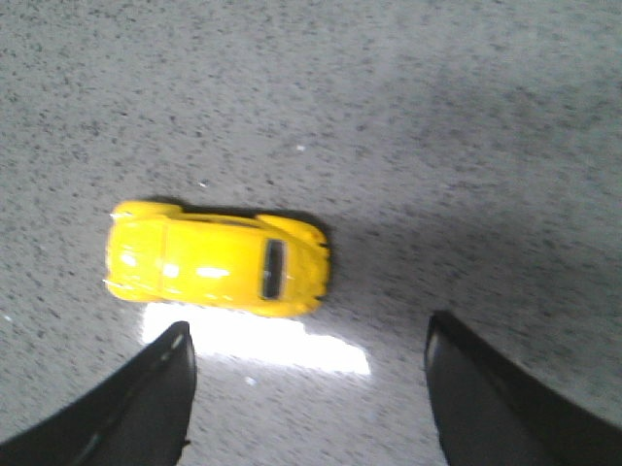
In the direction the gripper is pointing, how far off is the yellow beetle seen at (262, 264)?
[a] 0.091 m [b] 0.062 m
a
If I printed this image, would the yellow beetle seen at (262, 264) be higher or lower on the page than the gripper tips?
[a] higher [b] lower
a
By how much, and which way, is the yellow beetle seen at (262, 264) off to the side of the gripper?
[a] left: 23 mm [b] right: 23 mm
a
